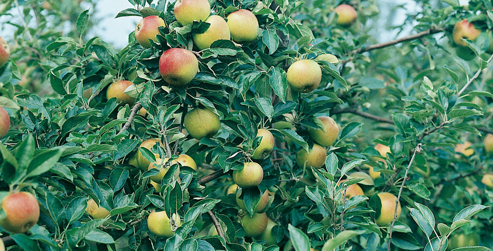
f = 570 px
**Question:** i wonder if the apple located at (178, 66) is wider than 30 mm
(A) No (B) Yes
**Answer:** (B)

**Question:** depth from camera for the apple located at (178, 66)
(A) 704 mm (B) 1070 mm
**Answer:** (B)

